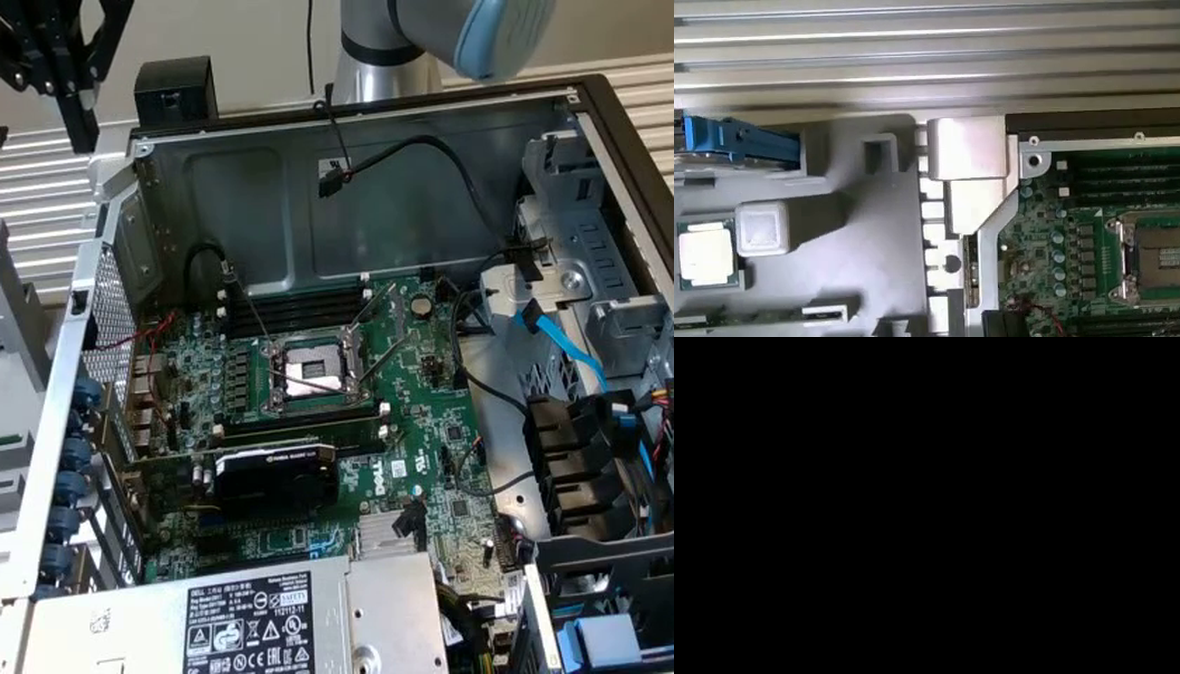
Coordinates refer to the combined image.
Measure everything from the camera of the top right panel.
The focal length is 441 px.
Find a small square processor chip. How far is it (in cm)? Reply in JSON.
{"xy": [705, 256], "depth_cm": 34.8}
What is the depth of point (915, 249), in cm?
36.3
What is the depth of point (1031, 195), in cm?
35.2
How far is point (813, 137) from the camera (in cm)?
34.6
